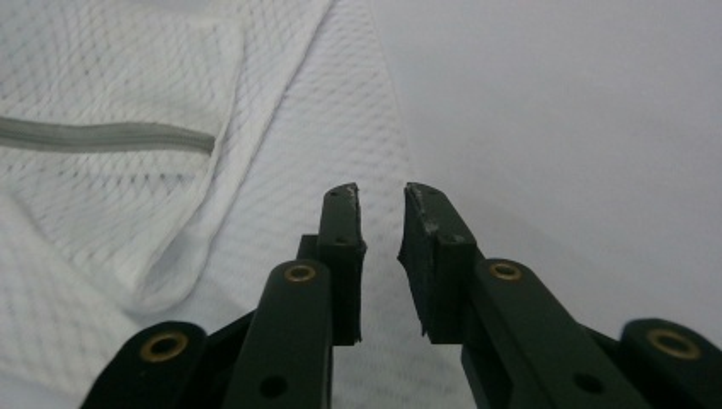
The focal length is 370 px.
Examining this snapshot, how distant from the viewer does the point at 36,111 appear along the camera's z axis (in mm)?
171

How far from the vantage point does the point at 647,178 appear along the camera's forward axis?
132mm

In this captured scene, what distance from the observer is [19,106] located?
17.2 cm

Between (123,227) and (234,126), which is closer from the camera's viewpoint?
(123,227)

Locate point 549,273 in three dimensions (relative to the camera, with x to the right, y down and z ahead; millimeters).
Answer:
(63, 23, 122)

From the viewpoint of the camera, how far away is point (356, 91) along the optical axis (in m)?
0.169

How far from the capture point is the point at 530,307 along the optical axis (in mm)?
60

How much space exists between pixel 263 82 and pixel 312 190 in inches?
2.47

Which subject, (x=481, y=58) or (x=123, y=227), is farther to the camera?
(x=481, y=58)

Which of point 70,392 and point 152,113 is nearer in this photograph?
point 70,392

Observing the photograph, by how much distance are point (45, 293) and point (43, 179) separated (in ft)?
0.219

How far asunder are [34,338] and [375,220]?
0.367ft

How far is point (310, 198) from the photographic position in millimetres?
145

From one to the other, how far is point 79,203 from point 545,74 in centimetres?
20.2

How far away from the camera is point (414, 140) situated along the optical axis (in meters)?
0.153

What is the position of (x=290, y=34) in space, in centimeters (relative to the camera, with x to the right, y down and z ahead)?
(-3.5, -8.5, 18.6)

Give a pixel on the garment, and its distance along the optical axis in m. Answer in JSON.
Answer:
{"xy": [128, 179], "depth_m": 0.151}

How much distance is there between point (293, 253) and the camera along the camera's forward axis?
12.2cm
